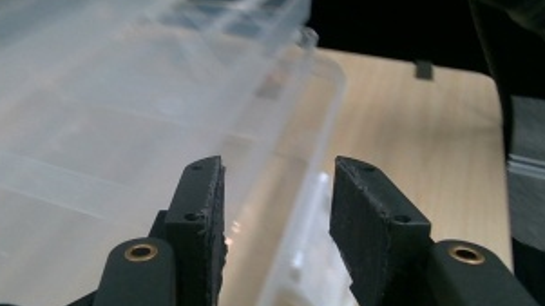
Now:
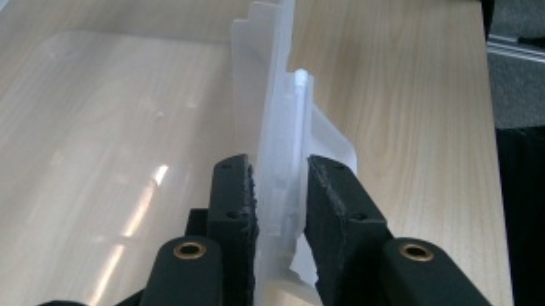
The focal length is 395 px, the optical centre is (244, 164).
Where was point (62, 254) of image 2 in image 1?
hidden
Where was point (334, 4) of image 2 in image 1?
[376, 133]
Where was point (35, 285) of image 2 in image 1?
out of view
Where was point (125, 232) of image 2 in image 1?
hidden
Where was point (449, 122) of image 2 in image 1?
[468, 230]
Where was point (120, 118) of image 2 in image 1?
hidden
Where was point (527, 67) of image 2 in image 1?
out of view
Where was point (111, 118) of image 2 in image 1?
hidden
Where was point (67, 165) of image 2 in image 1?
hidden
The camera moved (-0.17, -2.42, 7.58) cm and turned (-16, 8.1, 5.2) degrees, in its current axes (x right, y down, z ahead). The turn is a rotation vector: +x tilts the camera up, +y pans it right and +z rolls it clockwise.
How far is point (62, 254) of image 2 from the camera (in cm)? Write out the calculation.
Same point in image 1: hidden, so can't triangulate
Depth by eye ≈ 20.0 cm
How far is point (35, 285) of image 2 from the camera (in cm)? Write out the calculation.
Same point in image 1: out of view, so can't triangulate
Depth by eye ≈ 19.2 cm
